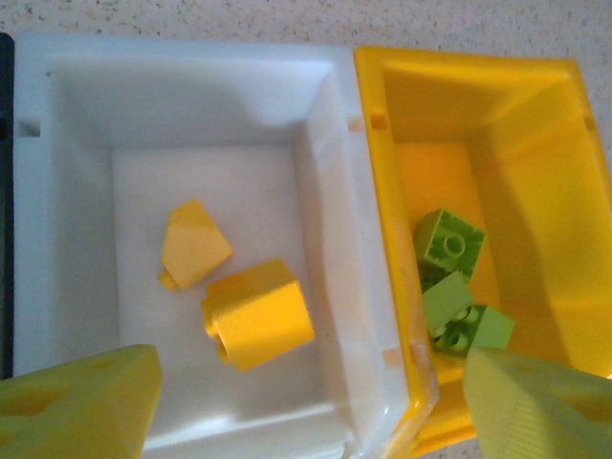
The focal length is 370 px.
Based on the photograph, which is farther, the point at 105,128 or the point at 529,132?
the point at 529,132

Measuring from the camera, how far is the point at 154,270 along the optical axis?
189 millimetres

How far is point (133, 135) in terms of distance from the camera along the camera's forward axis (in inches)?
7.12

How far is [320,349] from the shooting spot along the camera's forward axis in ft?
0.65

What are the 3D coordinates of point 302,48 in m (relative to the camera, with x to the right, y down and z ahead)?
(-0.001, -0.072, 0.148)

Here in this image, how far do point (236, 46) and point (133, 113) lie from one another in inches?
2.21

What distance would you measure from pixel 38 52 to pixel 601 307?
253mm

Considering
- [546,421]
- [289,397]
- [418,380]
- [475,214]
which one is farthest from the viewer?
[475,214]

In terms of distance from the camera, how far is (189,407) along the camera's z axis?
182 millimetres

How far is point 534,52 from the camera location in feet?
0.94

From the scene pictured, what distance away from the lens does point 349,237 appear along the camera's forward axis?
0.15 meters

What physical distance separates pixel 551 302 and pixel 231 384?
0.17 metres

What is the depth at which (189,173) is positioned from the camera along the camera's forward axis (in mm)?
203

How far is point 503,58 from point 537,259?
0.11 metres

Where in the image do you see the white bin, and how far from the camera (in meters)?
(325, 143), 0.165 meters

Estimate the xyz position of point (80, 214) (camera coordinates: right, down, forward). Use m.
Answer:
(-0.085, -0.005, 0.140)

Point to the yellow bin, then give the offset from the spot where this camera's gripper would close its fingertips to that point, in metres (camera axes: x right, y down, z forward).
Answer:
[535, 191], offset (0.125, -0.055, 0.110)

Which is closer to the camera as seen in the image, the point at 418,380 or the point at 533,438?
the point at 533,438

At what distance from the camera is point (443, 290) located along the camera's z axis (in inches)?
7.44
